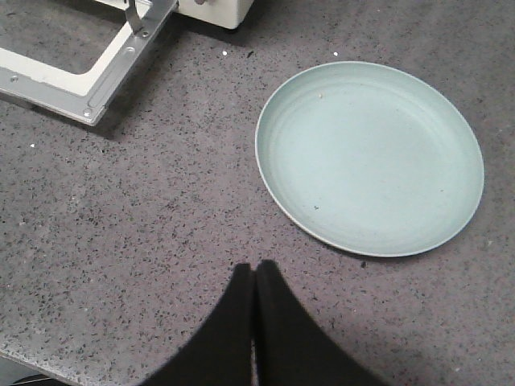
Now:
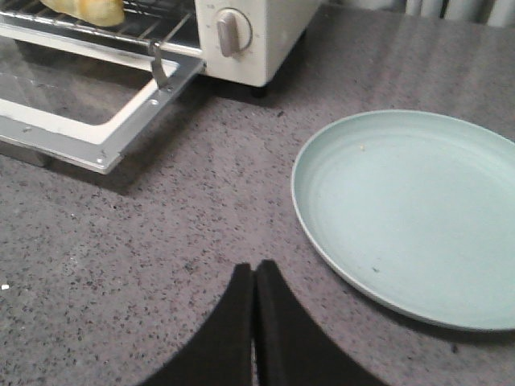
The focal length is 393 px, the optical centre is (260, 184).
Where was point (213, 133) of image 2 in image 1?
[187, 75]
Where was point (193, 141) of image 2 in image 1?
[168, 83]
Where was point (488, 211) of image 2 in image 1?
[414, 158]
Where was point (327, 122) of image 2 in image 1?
[292, 65]
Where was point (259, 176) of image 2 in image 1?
[229, 122]
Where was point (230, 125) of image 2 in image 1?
[202, 66]
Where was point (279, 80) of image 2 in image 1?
[250, 16]
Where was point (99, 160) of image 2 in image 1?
[86, 114]
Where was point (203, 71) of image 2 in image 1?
[176, 9]
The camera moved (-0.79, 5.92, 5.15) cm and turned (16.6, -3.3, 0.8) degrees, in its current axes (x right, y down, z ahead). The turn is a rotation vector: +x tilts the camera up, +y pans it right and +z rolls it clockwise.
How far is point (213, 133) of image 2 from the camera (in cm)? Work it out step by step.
Same point in image 1: (187, 75)
Lens distortion: small
Corrected for the turn = (187, 75) rotated by (-16.6, 3.3, -0.8) degrees = (212, 193)
Parallax in y = 193 - 133 = 60 px
Pixels from centre = 193 - 184 = 9 px
Depth = (focal length × move down - pixels from centre × move ahead) / parallax = (393 × 5.92 - 9 × 5.15) / 60 = (2326.56 - 46.35) / 60 = 2280.21 / 60 = 38.0 cm
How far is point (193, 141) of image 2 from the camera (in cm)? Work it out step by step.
Same point in image 1: (168, 83)
Lens distortion: small
Corrected for the turn = (168, 83) rotated by (-16.6, 3.3, -0.8) degrees = (194, 201)
Parallax in y = 201 - 141 = 60 px
Pixels from centre = 201 - 184 = 17 px
Depth = (focal length × move down - pixels from centre × move ahead) / parallax = (393 × 5.92 - 17 × 5.15) / 60 = (2326.56 - 87.55) / 60 = 2239.01 / 60 = 37.3 cm
